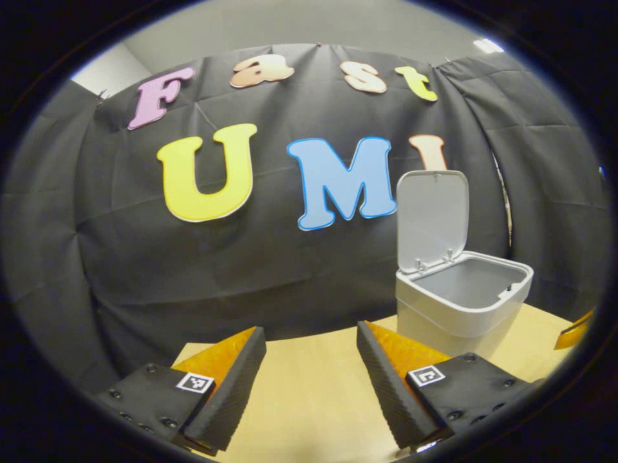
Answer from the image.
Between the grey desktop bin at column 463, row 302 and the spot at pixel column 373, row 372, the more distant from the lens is the grey desktop bin at column 463, row 302.
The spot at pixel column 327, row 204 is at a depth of 0.768 m.
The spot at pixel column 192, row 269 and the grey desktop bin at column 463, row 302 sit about 0.899 m from each other.
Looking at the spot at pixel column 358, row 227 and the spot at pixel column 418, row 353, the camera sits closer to the spot at pixel column 418, row 353.
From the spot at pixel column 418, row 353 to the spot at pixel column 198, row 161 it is 0.852 m.
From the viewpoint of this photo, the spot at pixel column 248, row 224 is 0.719 m away.
